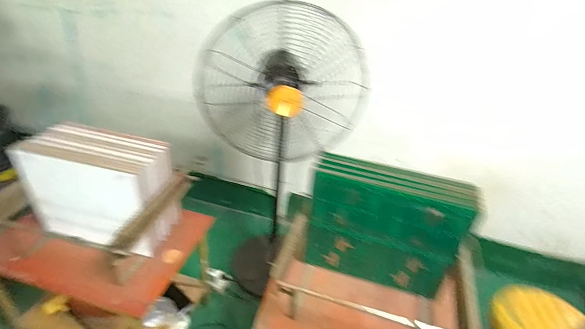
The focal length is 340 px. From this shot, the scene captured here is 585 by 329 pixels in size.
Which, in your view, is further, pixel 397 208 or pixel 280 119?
pixel 280 119

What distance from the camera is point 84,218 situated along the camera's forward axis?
3.744 feet

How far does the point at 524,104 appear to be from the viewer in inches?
73.28

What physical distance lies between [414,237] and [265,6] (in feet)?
2.60

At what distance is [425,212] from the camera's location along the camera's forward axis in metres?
0.96

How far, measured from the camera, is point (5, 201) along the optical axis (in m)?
1.07

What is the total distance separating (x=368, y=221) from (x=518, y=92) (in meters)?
1.42

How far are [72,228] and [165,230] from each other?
0.30 m

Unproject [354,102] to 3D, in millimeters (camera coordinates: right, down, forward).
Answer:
(213, -214, 1174)

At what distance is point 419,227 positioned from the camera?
98.8cm

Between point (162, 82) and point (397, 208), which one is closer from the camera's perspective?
point (397, 208)

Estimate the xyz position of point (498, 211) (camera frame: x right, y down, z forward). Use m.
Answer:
(1.187, 0.269, 1.973)

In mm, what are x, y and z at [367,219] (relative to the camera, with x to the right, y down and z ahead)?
(228, 166, 1038)

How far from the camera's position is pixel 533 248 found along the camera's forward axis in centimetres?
189.7

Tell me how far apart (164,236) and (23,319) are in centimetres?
68.5

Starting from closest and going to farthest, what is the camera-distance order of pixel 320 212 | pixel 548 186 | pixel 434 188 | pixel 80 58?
pixel 434 188, pixel 320 212, pixel 548 186, pixel 80 58

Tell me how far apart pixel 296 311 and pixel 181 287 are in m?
0.63

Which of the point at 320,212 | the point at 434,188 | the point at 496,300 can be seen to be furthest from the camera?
the point at 496,300

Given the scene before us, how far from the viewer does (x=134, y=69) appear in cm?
204.0

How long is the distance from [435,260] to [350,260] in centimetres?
26.4

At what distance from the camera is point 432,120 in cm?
204.4

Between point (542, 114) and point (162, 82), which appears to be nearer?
point (542, 114)

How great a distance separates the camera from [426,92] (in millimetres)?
2039
